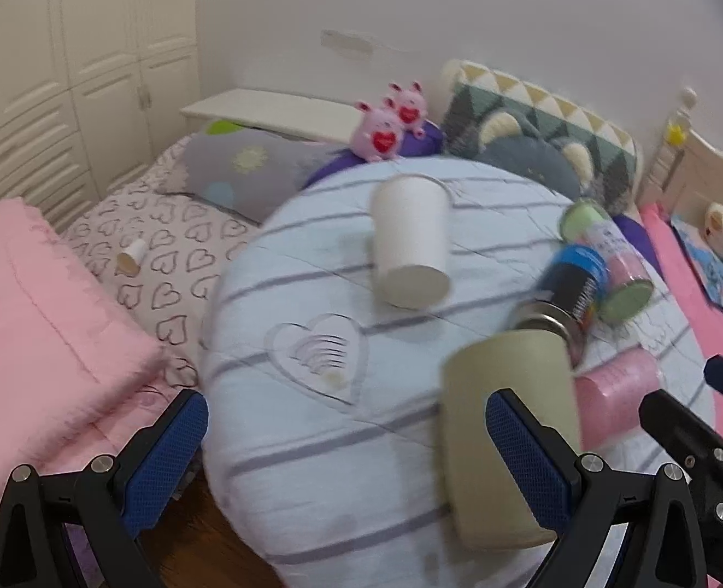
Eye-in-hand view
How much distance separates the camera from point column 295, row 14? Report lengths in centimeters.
Approx. 104.9 centimeters
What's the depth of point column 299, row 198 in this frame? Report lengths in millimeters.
Approx. 334 millimeters
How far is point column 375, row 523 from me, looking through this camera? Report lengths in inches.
Approx. 5.7 inches
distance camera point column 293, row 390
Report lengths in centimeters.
Approx. 19.3 centimeters
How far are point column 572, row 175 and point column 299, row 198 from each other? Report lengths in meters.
Approx. 0.815 meters
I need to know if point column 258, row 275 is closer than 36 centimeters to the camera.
Yes
